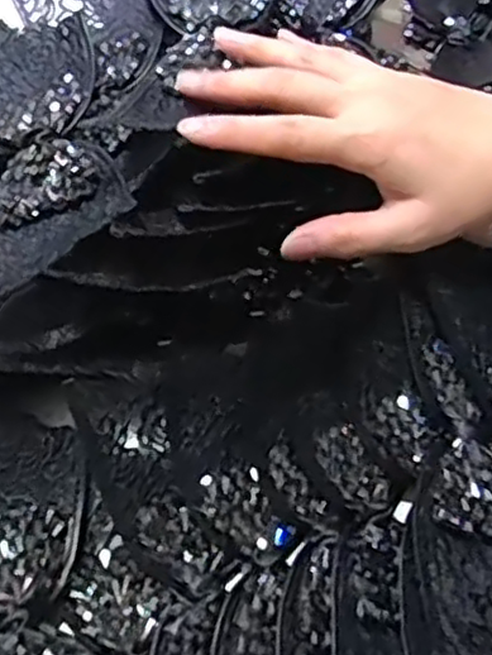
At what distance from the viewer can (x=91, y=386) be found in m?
0.367

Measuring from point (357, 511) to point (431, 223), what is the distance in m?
0.139

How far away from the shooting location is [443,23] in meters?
0.485

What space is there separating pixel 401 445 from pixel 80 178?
20.3 cm

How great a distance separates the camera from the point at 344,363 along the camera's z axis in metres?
0.385

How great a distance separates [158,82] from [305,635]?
0.891 feet

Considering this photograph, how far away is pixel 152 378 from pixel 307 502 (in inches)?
3.69

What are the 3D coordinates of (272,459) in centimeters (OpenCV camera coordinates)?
(1.2, 6.0, 38.0)

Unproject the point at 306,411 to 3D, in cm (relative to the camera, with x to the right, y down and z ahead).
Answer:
(2.9, 3.8, 38.1)

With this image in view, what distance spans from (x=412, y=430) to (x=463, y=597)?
0.258 feet

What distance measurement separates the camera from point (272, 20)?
0.424 metres

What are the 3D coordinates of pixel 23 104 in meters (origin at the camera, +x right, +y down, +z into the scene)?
(-0.122, -0.122, 0.409)

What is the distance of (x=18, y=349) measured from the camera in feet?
1.144

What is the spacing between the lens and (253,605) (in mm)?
364

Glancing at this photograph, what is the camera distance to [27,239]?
36.5 centimetres

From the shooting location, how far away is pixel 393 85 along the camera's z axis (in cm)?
35.9

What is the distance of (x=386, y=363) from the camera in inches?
15.60

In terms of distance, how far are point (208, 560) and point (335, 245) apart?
157 mm
